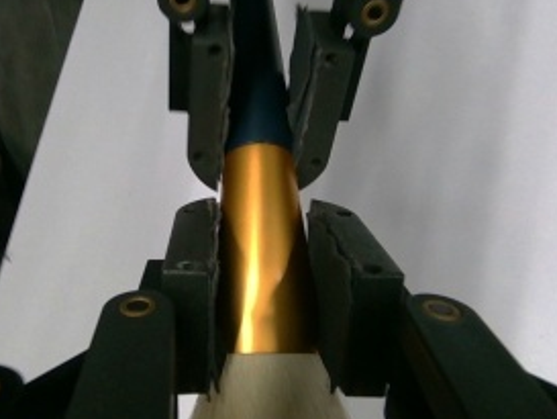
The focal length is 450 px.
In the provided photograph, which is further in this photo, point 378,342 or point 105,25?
point 105,25

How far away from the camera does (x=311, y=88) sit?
0.331 ft

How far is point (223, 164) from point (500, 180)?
0.548 ft

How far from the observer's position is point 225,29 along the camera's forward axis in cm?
9.2

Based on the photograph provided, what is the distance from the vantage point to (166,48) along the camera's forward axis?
19.5cm

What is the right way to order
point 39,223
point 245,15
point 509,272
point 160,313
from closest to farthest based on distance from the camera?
point 160,313, point 245,15, point 39,223, point 509,272

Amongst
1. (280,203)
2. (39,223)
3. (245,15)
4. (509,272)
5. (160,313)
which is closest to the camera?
(160,313)

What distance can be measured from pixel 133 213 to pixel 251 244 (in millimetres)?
119

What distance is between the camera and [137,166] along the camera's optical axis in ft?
0.616

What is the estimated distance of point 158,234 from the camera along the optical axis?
0.611ft

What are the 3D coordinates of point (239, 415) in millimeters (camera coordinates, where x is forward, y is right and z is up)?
(64, -6, -30)

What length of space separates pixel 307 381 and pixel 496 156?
0.182 metres

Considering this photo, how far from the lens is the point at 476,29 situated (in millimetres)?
224

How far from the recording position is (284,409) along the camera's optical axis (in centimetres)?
6.5

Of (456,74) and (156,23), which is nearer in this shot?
(156,23)

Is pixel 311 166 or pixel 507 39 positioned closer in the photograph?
pixel 311 166

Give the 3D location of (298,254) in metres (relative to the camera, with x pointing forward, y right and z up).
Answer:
(0.083, 0.003, -0.008)

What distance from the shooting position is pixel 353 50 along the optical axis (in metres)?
0.100

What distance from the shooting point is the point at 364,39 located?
99 mm

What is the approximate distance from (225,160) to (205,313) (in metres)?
0.036

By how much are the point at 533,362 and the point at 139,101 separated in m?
0.206

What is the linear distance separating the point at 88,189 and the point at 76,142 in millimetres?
22

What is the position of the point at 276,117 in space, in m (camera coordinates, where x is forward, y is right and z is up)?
(0.094, -0.001, 0.019)
